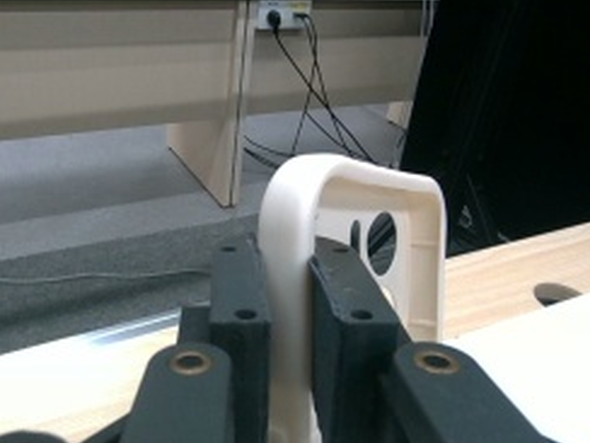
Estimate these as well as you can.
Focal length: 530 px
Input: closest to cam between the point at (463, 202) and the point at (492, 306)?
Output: point at (492, 306)
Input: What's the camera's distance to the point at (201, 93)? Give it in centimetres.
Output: 154.1
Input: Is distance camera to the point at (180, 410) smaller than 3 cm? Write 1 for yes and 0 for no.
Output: 0
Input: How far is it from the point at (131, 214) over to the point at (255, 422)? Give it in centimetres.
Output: 170.7
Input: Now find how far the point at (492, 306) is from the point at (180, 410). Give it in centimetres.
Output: 43.5
